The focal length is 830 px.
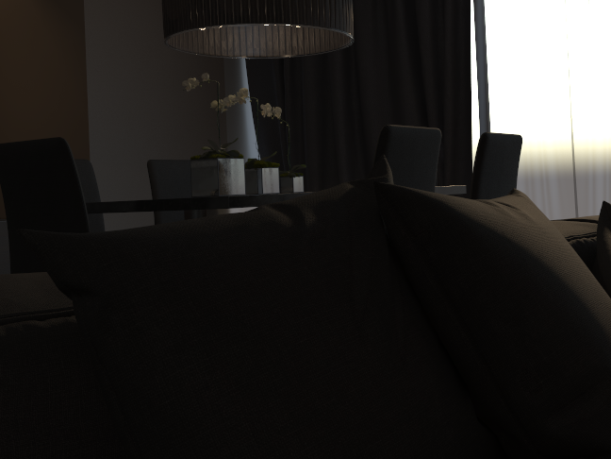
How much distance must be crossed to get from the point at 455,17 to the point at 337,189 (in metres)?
5.08

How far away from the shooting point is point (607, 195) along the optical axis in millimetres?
5413

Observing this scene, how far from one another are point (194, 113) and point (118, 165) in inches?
33.3

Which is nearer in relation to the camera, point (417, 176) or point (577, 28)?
point (417, 176)

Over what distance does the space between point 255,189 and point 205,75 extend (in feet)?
1.68

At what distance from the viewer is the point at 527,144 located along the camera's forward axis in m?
5.71

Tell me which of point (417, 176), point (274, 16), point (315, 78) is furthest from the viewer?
point (315, 78)

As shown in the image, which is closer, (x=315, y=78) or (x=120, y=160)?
(x=120, y=160)

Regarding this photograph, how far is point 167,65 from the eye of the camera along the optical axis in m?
6.08

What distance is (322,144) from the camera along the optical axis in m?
6.38

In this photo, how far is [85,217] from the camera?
2.71 metres

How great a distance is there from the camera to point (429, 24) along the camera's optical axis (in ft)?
19.2

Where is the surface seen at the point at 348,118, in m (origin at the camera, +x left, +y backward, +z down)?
(-0.32, -6.26, -0.84)

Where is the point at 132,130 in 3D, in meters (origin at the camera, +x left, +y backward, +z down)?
(1.15, -5.81, -0.67)

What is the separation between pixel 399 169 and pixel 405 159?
46 mm

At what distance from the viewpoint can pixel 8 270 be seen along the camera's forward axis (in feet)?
17.7

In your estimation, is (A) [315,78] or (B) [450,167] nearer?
(B) [450,167]

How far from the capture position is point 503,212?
1.05m

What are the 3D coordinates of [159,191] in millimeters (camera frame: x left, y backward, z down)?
(723, -4338, -197)

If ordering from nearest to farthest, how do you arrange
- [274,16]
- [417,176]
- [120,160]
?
1. [417,176]
2. [274,16]
3. [120,160]

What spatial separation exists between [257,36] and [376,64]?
2.78 m

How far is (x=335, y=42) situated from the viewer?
3.68 meters

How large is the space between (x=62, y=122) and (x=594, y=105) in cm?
352
